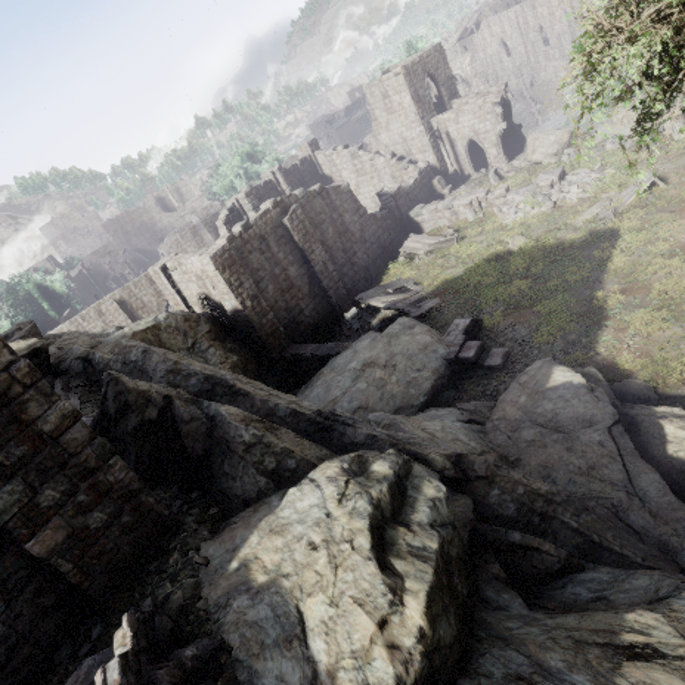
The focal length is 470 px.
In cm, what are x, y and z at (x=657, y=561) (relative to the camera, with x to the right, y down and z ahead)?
(450, 310, 705)

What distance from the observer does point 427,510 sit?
19.1ft

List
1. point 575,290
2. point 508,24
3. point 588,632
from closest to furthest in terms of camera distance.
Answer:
1. point 588,632
2. point 575,290
3. point 508,24

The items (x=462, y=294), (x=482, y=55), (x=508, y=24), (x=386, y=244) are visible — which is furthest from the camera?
(x=482, y=55)

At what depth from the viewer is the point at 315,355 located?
21951 mm

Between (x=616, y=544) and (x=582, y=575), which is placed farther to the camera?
(x=616, y=544)

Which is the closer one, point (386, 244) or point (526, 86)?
point (386, 244)

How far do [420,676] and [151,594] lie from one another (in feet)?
11.4

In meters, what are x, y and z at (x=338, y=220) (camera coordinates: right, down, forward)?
(-0.23, -7.22, 27.35)

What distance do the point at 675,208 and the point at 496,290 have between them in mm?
7368

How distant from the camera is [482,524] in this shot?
6.77 metres

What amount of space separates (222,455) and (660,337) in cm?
1267

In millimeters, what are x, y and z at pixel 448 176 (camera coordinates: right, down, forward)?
(8868, -14059, 39095)

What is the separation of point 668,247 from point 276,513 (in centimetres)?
1705

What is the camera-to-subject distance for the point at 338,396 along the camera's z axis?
17.3 m

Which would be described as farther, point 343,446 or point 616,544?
point 343,446

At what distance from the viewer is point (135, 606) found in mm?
5926

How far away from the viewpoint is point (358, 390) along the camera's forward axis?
673 inches

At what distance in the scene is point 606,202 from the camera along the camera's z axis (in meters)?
21.2

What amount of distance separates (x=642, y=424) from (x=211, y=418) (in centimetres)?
905

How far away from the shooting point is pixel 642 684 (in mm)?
4119

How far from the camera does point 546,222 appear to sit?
76.7 ft

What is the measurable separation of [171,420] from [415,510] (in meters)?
4.89
